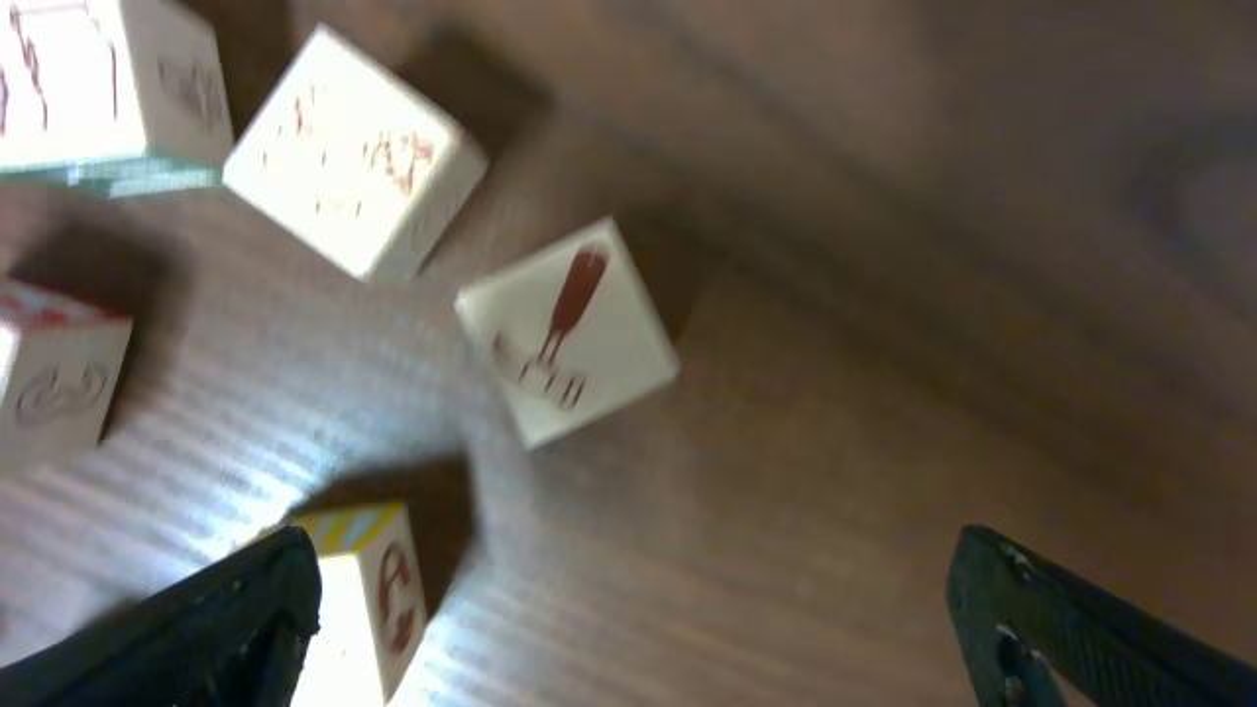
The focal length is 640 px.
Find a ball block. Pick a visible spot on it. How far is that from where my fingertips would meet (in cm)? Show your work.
Where the fingertips would meet: at (621, 584), depth ≈ 9.5 cm
Ball block: at (356, 163), depth ≈ 10.7 cm
Ahead = object depth − fingertip depth = 10.7 − 9.5 = 1.2 cm
Right of the fingertips ≈ -4.5 cm
Down from the fingertips ≈ -6.6 cm
Straight-line distance = √(ahead² + right² + down²) = √(1.2² + (-4.5)² + (-6.6)²) = 8.1 cm
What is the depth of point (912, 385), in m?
0.144
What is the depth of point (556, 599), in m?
0.146
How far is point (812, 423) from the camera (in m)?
0.144
